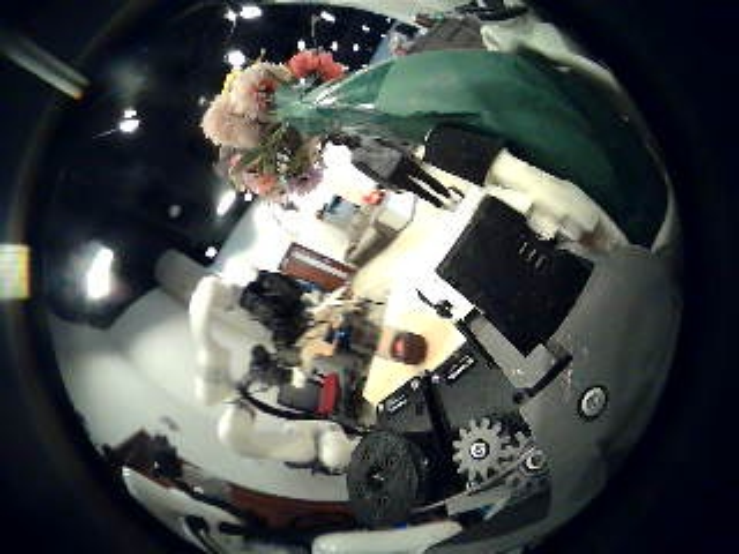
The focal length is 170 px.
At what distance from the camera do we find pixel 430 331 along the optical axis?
60.5 centimetres

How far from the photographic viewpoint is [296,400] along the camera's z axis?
5.852 ft

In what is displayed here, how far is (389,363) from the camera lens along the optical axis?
73.9 cm

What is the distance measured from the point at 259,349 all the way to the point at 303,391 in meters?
2.261

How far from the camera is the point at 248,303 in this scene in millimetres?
265

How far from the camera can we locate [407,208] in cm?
293.7

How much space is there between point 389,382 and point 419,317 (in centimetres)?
31.2

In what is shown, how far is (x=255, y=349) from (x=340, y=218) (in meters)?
4.758

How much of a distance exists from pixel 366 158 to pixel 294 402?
9.774 feet

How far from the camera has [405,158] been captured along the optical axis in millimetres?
1728

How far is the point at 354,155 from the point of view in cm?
164.8

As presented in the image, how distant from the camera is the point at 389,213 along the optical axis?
2.867m

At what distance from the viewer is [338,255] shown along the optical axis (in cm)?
478.8

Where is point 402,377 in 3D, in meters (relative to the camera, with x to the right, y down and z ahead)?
(0.153, 0.412, 0.617)

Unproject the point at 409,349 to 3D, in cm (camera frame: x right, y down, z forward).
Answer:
(15.1, 25.5, 54.1)

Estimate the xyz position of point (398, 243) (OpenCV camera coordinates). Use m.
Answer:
(0.603, -0.518, 3.040)
